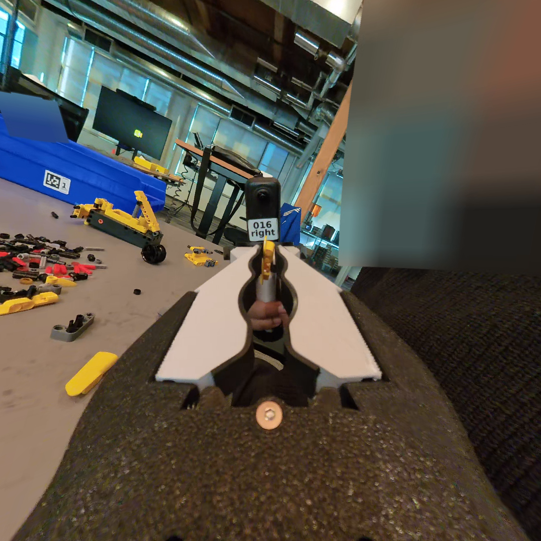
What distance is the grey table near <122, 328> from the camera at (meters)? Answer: 0.207
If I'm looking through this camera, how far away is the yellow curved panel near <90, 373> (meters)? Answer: 0.148
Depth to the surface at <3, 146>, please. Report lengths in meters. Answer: 0.398
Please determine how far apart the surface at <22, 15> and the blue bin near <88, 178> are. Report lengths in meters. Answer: 7.943
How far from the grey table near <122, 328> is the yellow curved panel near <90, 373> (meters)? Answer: 0.063
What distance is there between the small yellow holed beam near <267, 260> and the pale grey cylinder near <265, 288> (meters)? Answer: 0.121
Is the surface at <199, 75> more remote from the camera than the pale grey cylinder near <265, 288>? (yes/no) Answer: Yes.
